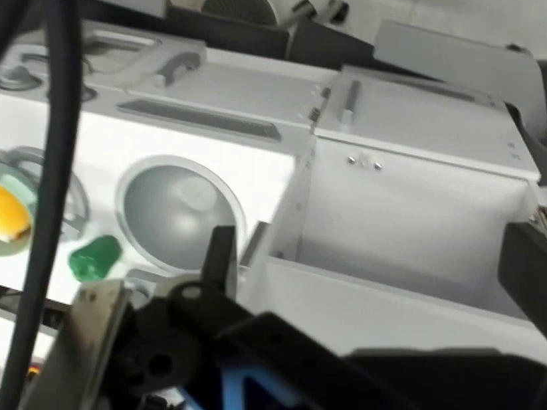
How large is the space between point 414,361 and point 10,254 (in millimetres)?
578

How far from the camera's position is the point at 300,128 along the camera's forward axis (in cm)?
56.5

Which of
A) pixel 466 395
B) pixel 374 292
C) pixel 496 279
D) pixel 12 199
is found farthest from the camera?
pixel 496 279

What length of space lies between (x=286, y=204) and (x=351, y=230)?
17.5 centimetres

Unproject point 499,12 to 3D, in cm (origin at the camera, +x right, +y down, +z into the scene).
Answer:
(55.7, -47.4, 118.0)

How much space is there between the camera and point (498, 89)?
2.093ft

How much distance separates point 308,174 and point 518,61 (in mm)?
323

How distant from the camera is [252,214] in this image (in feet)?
1.783

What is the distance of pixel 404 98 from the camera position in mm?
693

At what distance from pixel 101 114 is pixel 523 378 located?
0.514m

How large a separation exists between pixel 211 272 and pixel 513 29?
1.309 metres

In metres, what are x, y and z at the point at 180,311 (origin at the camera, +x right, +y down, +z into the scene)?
(-0.021, 0.024, 0.110)

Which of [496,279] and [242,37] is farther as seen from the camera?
[242,37]

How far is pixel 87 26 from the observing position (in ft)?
2.815

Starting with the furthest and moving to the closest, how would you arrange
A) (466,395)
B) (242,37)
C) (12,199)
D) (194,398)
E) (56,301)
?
(242,37) > (56,301) > (12,199) > (194,398) > (466,395)

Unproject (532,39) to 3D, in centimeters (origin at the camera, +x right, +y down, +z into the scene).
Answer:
(64.4, -41.3, 119.2)

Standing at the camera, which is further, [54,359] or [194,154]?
[194,154]

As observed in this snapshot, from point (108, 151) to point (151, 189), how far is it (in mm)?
64

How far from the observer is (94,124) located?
53.4 cm

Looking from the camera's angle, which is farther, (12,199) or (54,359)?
(12,199)

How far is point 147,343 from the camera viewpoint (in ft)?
0.366

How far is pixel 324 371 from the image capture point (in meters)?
0.083

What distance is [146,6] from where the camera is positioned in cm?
69.3
